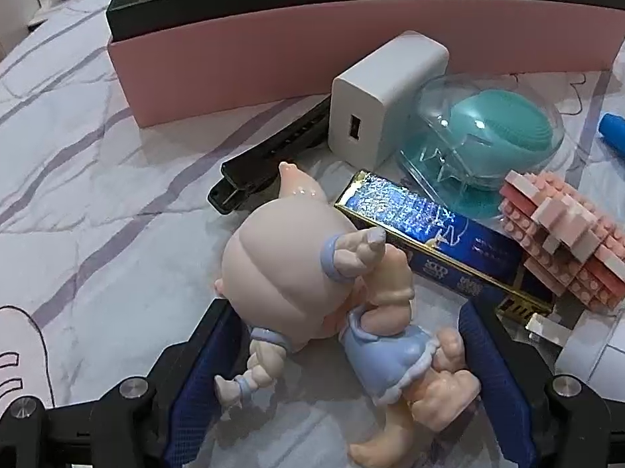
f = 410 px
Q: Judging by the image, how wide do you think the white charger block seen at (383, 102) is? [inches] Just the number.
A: 1.2
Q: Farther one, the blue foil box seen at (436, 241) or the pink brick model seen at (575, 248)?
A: blue foil box
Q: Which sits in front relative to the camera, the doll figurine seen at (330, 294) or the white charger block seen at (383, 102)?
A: doll figurine
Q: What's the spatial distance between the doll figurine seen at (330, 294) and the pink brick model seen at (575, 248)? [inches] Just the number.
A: 2.5
